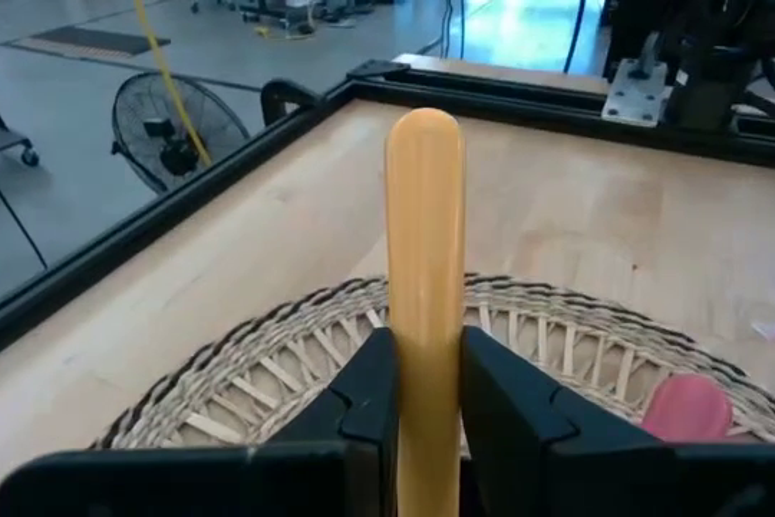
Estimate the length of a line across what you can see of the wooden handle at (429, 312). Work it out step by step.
Actual span ≈ 1.6 cm
Edge pixels: (388, 312), (462, 312)
Span in the image = 462 - 388 = 74 px
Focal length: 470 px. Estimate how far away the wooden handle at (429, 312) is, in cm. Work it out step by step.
Depth = focal length · actual span / span in the image = 470 · 1.6 / 74 = 10.2 cm
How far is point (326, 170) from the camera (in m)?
0.438
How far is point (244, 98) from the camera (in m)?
2.851
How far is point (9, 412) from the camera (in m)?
0.250
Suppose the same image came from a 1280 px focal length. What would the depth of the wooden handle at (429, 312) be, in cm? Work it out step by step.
Depth = focal length · actual span / span in the image = 1280 · 1.6 / 74 = 27.7 cm
